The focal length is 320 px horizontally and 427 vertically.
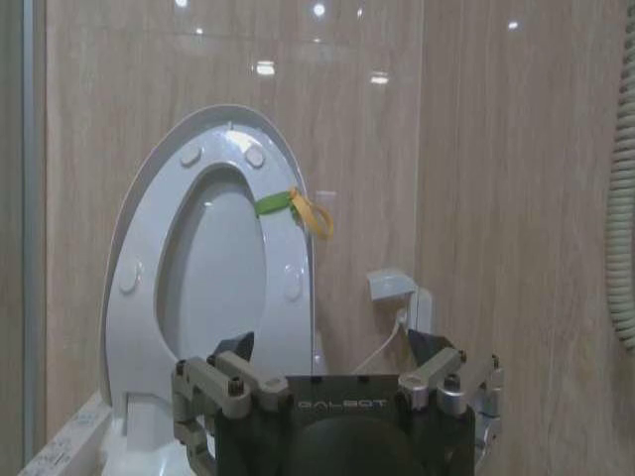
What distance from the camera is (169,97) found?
897 mm

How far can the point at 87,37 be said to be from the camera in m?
0.88

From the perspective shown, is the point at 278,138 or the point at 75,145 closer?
the point at 278,138

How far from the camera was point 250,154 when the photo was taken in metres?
0.64

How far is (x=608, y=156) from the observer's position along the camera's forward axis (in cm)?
32.3

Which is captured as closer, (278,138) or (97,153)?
(278,138)

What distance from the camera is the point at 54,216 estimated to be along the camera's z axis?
884mm

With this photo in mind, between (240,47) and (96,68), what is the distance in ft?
1.32

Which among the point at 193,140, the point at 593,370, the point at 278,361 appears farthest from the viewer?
the point at 193,140

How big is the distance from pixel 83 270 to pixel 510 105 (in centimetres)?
104.7

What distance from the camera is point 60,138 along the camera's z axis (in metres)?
0.89

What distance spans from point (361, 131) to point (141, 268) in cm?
61.4

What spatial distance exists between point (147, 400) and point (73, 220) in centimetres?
55.3

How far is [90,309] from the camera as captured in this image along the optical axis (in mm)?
874

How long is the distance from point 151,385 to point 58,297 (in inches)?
21.42

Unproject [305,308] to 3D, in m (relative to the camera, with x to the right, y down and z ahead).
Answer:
(-0.025, 0.085, 0.542)

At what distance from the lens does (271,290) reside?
561 millimetres

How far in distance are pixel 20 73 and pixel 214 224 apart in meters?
0.68

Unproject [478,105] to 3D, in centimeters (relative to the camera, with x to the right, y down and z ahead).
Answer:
(29.3, -18.8, 59.1)

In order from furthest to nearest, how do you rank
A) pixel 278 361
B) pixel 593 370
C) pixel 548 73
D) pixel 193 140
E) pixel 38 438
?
pixel 38 438 → pixel 193 140 → pixel 278 361 → pixel 548 73 → pixel 593 370

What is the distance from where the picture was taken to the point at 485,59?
0.57 metres

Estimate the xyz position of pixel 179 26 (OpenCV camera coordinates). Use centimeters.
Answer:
(-39.1, -44.7, 88.5)

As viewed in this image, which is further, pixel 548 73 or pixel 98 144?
pixel 98 144
